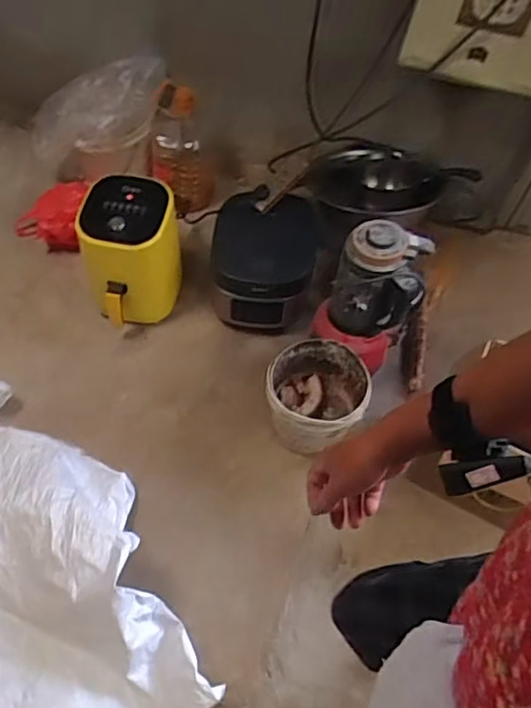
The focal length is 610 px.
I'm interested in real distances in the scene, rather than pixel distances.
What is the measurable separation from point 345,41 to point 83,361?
3.043 feet

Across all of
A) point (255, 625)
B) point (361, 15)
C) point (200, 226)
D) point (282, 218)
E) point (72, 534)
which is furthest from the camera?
point (200, 226)

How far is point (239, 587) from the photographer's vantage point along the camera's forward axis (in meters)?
1.241

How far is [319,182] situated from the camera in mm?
1567

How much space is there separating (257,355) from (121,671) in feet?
2.734

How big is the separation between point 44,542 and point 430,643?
85.1cm

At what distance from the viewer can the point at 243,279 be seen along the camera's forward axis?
4.805 ft

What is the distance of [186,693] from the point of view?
1.042 meters

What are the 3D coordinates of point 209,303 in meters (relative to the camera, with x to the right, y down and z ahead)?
(-0.153, -0.125, 1.609)

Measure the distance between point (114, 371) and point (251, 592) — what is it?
26.50 inches

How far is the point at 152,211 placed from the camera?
4.774ft

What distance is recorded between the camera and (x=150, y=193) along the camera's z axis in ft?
4.822

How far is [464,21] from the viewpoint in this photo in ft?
4.351

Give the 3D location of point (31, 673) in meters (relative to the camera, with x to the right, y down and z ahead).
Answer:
(-0.442, 0.604, 1.026)

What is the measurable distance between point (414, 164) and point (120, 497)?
103.9 cm

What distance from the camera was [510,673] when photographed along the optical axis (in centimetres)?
26.5

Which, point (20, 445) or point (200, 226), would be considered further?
point (200, 226)

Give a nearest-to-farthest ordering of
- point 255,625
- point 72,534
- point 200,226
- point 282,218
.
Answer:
point 72,534 → point 255,625 → point 282,218 → point 200,226

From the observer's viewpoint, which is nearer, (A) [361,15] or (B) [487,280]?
(A) [361,15]

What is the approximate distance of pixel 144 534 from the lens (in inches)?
49.57

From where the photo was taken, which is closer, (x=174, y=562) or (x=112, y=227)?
(x=174, y=562)

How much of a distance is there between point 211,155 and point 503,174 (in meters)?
0.719

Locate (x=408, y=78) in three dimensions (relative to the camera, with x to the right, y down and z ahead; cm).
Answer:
(28.2, -55.9, 141.0)
